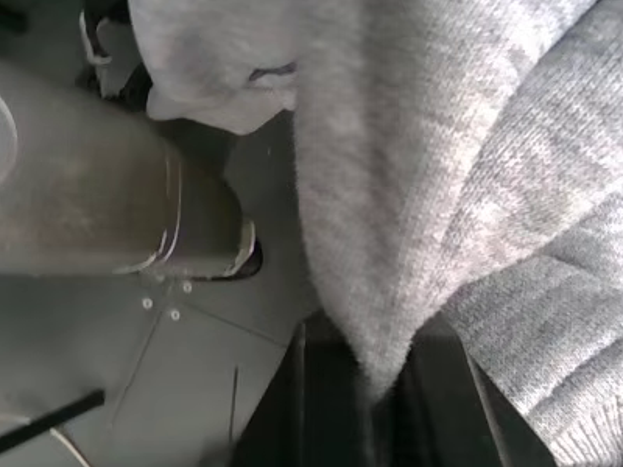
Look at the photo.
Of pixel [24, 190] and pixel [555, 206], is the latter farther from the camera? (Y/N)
N.
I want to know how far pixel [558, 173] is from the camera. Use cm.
8.2
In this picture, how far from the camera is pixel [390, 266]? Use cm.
6.9
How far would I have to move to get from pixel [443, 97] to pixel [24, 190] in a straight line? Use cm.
23.7
